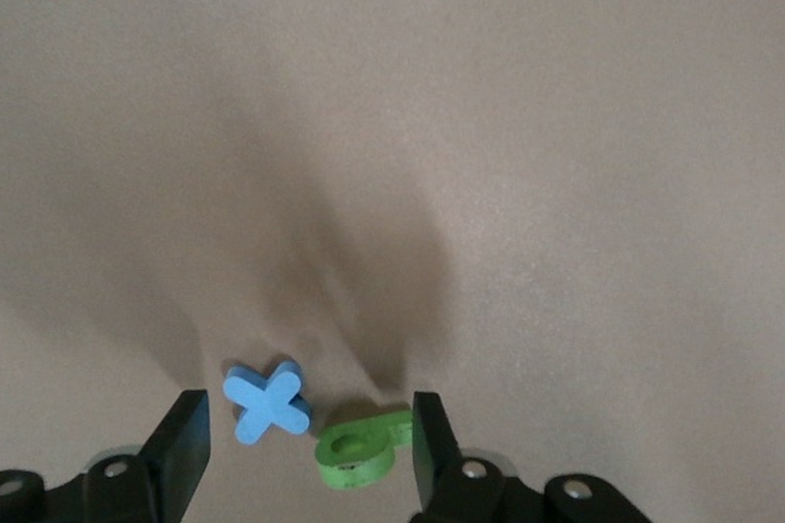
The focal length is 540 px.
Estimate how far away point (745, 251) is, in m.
0.160
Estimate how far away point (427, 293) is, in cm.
16.5
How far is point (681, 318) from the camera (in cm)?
16.5
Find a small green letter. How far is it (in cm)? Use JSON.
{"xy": [360, 453], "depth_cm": 15.9}
